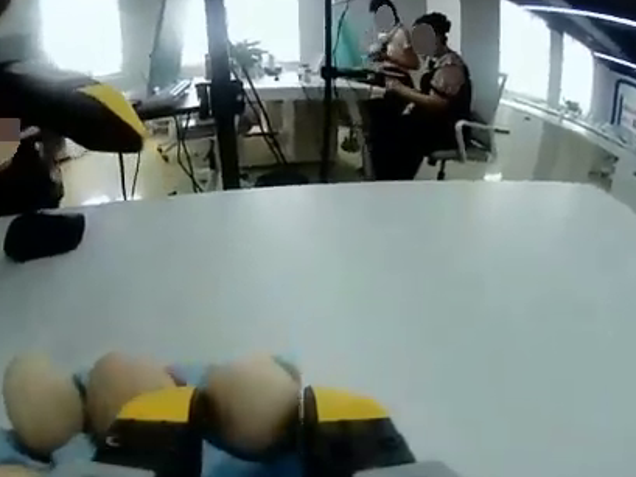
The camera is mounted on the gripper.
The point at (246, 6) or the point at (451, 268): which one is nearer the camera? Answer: The point at (451, 268) is in front.
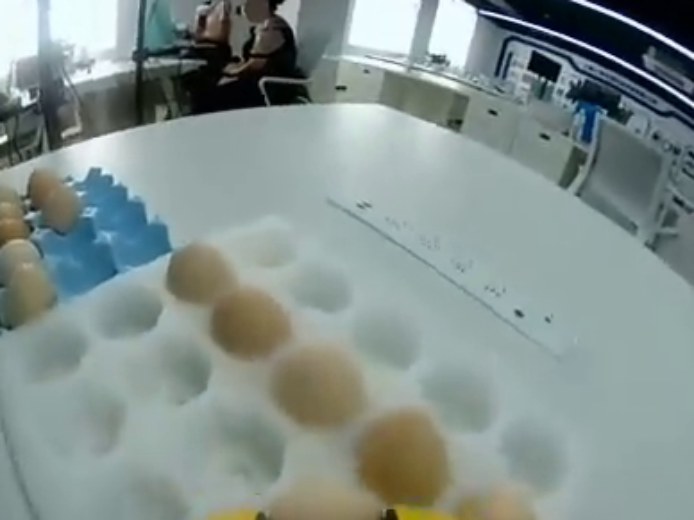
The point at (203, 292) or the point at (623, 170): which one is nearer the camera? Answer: The point at (203, 292) is in front.
